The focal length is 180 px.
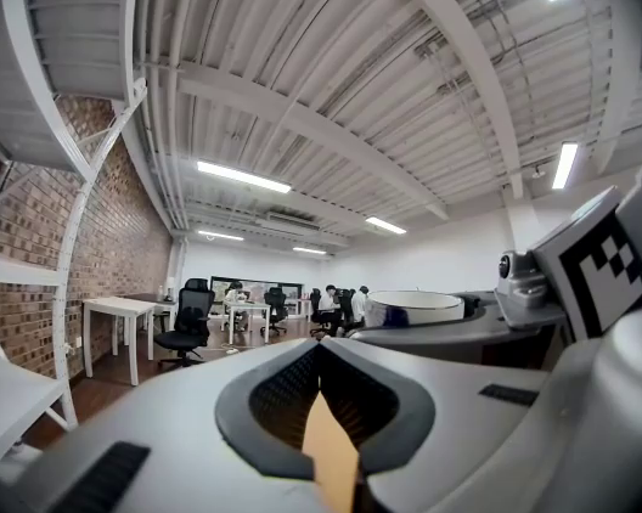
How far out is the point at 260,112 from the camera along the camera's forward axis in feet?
4.327

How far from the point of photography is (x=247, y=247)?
4327 mm

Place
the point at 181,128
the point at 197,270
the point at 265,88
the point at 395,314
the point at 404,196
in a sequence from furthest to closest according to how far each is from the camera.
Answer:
the point at 197,270 → the point at 404,196 → the point at 181,128 → the point at 265,88 → the point at 395,314

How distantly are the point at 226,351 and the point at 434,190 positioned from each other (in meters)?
4.410

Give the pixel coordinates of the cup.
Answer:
(412, 308)

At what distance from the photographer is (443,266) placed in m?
3.568

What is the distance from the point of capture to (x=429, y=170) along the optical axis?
2494 millimetres

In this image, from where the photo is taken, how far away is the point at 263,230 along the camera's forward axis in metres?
4.256

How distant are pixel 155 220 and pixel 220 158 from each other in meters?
1.763

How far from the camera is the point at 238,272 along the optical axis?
165.05 inches

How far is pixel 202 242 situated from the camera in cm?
379.7

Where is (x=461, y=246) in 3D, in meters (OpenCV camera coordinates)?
(2.923, -0.193, 3.337)

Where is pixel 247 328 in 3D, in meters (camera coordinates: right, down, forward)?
(-1.659, 1.671, 3.855)

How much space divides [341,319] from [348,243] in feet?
7.644

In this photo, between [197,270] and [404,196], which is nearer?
[404,196]

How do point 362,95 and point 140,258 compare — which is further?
point 140,258

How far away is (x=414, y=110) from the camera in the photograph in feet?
4.940

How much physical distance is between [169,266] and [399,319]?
15.843 feet
